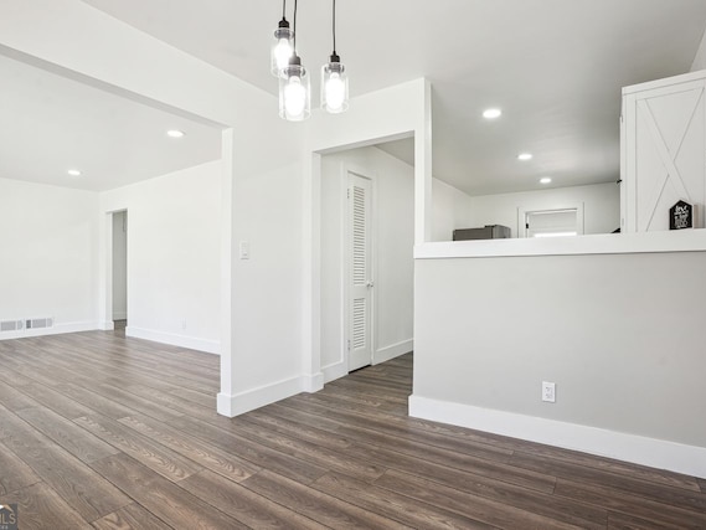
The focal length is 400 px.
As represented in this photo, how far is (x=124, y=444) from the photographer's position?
240 centimetres

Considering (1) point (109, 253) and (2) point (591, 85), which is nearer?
(2) point (591, 85)

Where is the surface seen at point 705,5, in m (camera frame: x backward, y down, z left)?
(-2.25, -1.41, -1.91)

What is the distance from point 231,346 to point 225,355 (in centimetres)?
10

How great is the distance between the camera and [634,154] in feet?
8.02

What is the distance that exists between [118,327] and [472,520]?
7425mm

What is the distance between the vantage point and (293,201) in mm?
3488

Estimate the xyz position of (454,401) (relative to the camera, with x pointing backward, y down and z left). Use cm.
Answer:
(-284, 96, -71)

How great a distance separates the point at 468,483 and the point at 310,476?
0.80 metres

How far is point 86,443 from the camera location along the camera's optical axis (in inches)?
94.3

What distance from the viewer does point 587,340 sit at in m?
2.45

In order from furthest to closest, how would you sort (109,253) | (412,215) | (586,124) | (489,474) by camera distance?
(109,253) → (412,215) → (586,124) → (489,474)

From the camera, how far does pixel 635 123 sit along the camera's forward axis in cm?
245

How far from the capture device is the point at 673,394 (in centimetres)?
223

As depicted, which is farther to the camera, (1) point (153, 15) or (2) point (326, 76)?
(1) point (153, 15)

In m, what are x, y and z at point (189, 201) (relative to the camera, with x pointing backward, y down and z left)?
(-5.49, -0.89, 2.30)

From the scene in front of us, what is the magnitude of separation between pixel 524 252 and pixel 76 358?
16.6ft

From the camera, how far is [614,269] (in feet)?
7.82

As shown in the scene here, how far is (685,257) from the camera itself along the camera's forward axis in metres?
2.22

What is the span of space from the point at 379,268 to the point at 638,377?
2.80 metres

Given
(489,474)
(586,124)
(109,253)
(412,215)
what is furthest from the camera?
(109,253)

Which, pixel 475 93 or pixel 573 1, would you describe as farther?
pixel 475 93

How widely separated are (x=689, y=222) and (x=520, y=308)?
0.98 m
